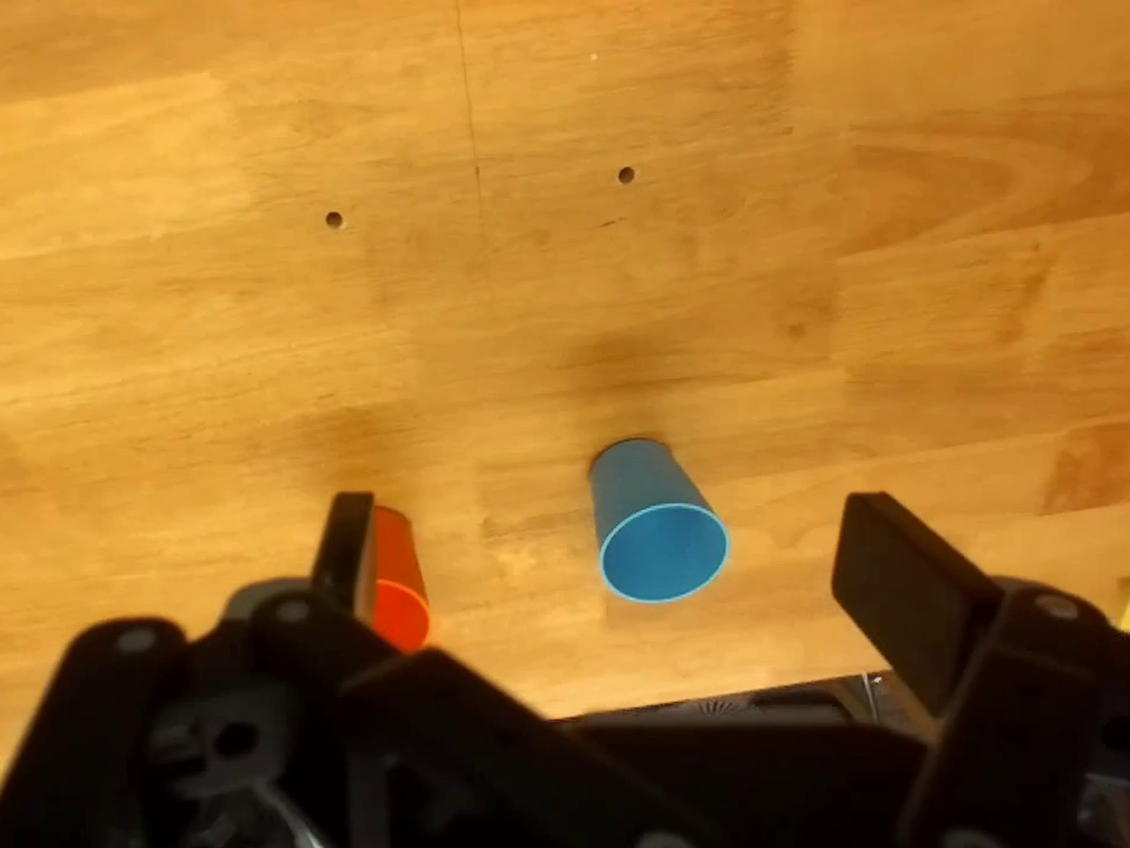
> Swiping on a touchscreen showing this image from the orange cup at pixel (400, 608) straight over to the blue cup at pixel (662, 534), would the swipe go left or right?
right
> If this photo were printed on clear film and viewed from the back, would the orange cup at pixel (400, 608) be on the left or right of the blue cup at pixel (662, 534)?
right
